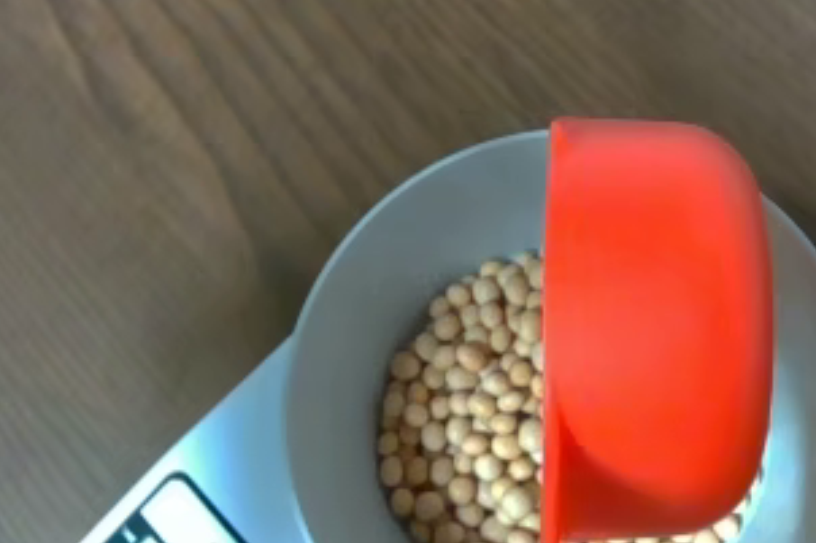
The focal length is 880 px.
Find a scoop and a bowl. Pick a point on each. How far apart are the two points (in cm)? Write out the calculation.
Scoop: at (657, 333), depth ≈ 9.5 cm
Bowl: at (466, 209), depth ≈ 20.1 cm
Offset across the image ≈ 4.4 cm
Depth offset = 20.1 - 9.5 = 10.6 cm
Distance = √(offset across the image² + depth offset²) = √(4.4² + 10.6²) = 11.5 cm
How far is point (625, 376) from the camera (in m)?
0.094
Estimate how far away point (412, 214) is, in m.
0.194
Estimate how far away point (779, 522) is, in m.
0.195
